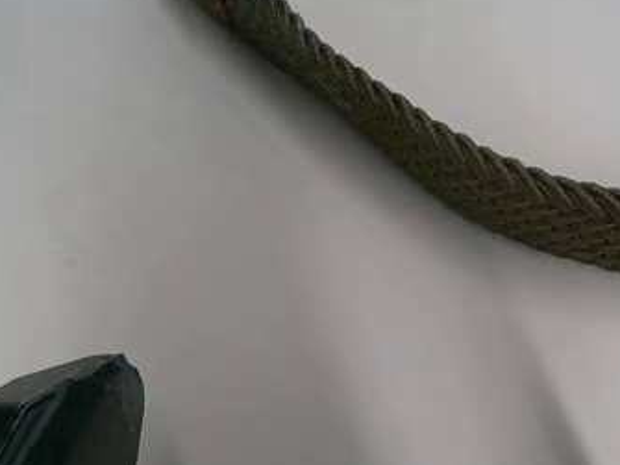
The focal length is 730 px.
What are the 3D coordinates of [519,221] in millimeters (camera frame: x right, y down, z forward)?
(42, -2, 145)

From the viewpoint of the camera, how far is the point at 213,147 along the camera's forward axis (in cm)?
17.6

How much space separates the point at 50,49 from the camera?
199 millimetres

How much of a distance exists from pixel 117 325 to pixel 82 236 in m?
0.03

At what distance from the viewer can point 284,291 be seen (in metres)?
0.16

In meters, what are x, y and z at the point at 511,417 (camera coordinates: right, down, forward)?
(0.039, 0.036, 0.135)

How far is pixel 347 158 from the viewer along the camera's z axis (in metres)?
0.17

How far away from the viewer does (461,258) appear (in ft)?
0.50

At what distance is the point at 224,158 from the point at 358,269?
4.4 cm

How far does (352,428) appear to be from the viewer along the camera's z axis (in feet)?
0.46

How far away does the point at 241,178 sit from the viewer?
6.72 inches

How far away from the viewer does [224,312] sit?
15.6 cm

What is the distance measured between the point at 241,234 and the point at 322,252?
1.9cm

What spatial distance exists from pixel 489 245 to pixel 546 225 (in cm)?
1.3

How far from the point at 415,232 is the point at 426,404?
0.04m

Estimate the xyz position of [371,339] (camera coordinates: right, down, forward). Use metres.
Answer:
(0.013, 0.022, 0.148)

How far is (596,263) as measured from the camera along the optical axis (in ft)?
0.47
